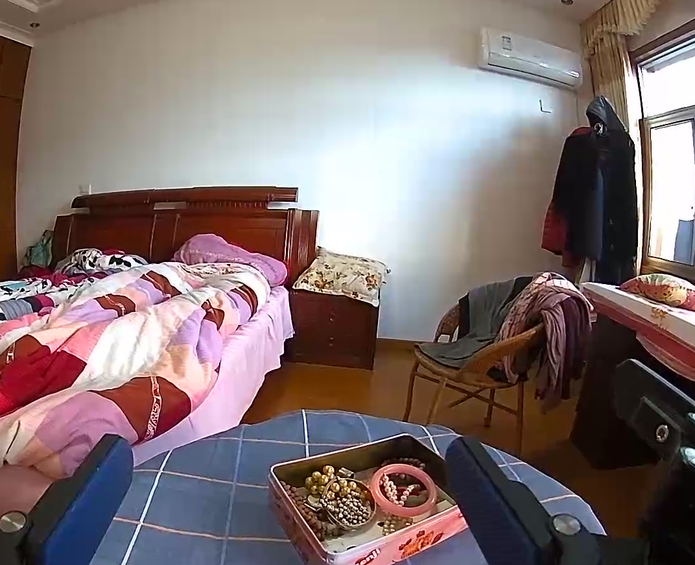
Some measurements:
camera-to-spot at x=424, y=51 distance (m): 2.48
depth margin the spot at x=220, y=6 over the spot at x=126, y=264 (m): 0.34
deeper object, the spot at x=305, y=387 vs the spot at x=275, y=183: spot at x=275, y=183
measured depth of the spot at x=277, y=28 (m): 2.47
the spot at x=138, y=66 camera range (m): 2.51
